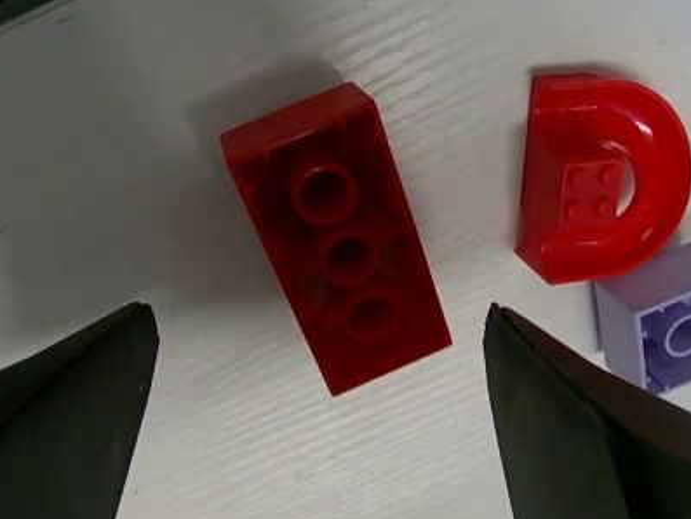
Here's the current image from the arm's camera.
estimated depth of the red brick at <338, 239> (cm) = 14.5
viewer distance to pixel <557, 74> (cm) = 16.4
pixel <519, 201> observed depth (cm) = 17.7
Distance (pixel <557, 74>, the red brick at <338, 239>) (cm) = 6.9
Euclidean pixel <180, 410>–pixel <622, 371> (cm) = 12.3
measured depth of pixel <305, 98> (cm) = 15.0
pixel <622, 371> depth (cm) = 19.3
